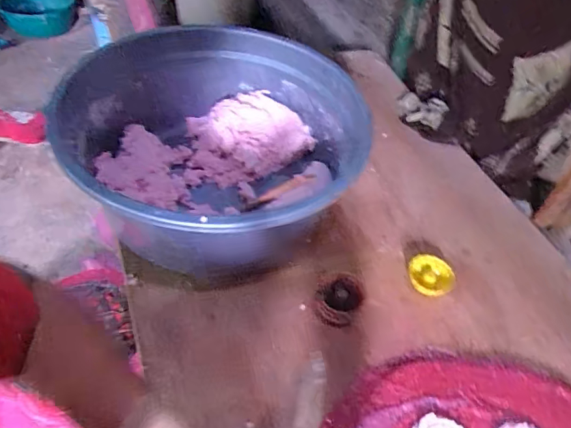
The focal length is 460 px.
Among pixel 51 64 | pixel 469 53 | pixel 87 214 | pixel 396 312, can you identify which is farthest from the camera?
pixel 51 64

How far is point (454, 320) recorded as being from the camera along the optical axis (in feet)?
2.03

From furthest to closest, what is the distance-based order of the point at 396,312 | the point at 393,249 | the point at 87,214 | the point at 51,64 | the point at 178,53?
the point at 51,64 > the point at 87,214 > the point at 178,53 > the point at 393,249 > the point at 396,312

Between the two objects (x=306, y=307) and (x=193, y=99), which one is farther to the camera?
(x=193, y=99)

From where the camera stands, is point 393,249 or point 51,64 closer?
point 393,249

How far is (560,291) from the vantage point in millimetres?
667

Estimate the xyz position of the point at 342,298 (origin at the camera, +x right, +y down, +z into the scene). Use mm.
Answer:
(73, 107, 582)

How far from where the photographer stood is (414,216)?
30.17 inches

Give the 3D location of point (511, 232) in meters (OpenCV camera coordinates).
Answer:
(0.366, 0.030, 0.739)

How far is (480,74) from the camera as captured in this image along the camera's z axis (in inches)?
34.44

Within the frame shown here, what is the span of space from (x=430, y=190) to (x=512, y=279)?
0.20m

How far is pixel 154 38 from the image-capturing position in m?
0.75

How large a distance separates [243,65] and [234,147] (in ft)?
0.45

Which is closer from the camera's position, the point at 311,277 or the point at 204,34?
the point at 311,277

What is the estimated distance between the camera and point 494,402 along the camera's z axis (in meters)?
0.53

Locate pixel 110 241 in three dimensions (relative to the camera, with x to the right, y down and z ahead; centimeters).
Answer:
(-68.3, 10.8, 178.5)

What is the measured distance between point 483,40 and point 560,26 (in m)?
0.17

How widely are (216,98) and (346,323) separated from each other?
0.45 metres

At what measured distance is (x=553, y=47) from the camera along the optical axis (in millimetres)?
694

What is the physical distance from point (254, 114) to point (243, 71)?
0.08 m

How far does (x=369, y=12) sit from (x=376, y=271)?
111.8cm

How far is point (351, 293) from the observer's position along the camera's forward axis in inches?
22.97

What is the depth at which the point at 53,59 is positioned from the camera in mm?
2516
